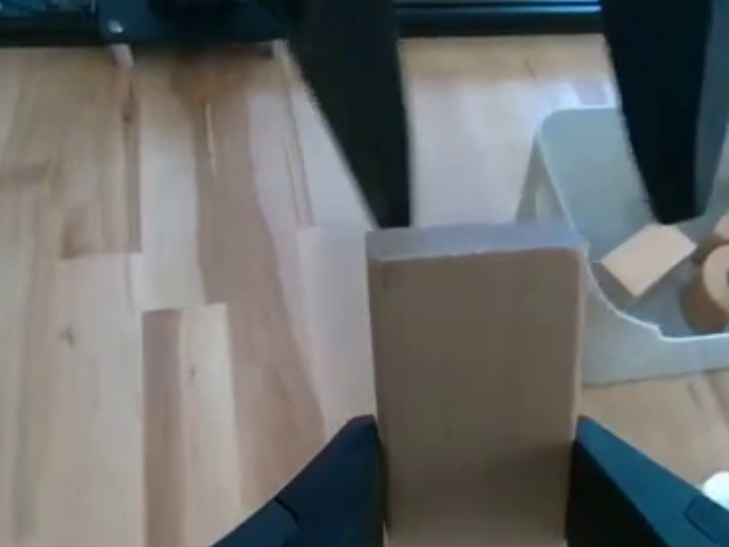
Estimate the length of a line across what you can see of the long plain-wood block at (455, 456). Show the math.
Physical size ≈ 2.7 cm
Endpoints: (386, 456), (569, 456)
Apparent size = 569 - 386 = 183 px
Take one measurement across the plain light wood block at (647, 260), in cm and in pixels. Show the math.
Physical size ≈ 2.9 cm
Endpoints: (631, 239), (660, 278)
Apparent size = √((660 - 631)² + (278 - 239)²) = 49 px
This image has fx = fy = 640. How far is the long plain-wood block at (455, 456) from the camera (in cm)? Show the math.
Distance from the camera = focal length · physical size / apparent size = 640 · 2.7 / 183 = 9.4 cm
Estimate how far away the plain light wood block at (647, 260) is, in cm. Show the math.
Distance from the camera = focal length · physical size / apparent size = 640 · 2.9 / 49 = 37.9 cm
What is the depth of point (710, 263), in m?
0.386
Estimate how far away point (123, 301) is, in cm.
35.3
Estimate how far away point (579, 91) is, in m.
0.495
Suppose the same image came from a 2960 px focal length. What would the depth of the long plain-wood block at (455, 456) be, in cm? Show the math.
Distance from the camera = focal length · physical size / apparent size = 2960 · 2.7 / 183 = 43.7 cm
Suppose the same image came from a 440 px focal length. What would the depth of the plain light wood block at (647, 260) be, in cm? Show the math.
Distance from the camera = focal length · physical size / apparent size = 440 · 2.9 / 49 = 26.0 cm
